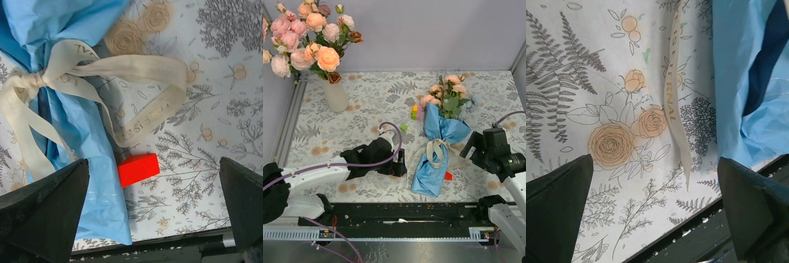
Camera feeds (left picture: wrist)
**Say whether the red block at (138, 169) is less than 6 centimeters from the pincer tips. (yes/no)**
No

**From fingertips to the cream ribbon at (30, 82), what's the distance?**
13.3 centimeters, roughly.

